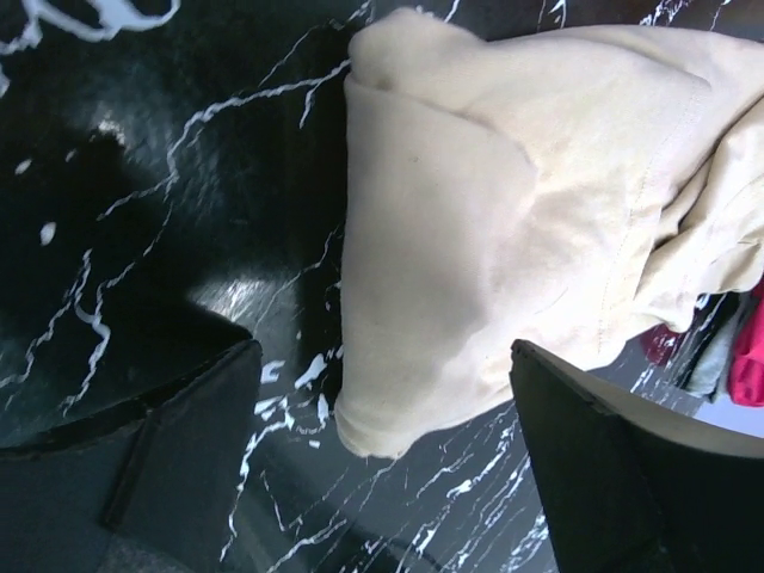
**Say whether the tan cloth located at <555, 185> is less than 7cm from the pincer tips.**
No

